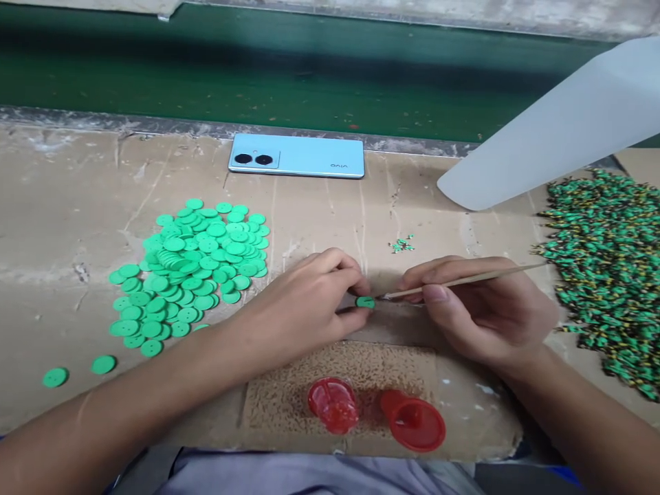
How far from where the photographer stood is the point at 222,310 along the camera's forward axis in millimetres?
191

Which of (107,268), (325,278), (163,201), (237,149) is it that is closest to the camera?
(325,278)

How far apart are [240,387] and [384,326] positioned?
0.478 ft

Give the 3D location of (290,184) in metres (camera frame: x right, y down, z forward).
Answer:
(-0.048, -0.101, 0.255)

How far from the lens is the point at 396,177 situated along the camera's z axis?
0.286 m

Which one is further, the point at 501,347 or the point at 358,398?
the point at 358,398

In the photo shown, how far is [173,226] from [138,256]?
53 mm

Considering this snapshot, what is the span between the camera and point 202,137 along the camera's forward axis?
250 millimetres

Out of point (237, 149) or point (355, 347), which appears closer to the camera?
point (355, 347)

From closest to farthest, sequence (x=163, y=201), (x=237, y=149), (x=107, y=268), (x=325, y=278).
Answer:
(x=325, y=278)
(x=107, y=268)
(x=163, y=201)
(x=237, y=149)

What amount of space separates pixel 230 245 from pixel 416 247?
0.198 meters

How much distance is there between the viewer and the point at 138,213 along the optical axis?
8.11 inches

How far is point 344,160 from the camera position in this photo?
0.270 metres

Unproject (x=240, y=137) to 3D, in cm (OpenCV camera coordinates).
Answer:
(-11.3, -18.3, 25.6)

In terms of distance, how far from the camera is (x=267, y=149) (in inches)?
10.05

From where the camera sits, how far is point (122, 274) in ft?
0.581

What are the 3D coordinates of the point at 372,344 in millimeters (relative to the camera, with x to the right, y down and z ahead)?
(37, 117, 204)

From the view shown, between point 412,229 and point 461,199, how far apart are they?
7.5 cm

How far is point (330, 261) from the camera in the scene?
0.183 metres

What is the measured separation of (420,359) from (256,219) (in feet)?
0.776

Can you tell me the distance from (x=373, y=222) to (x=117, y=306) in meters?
0.282

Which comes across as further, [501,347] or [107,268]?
[107,268]

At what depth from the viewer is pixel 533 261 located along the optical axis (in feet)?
0.905
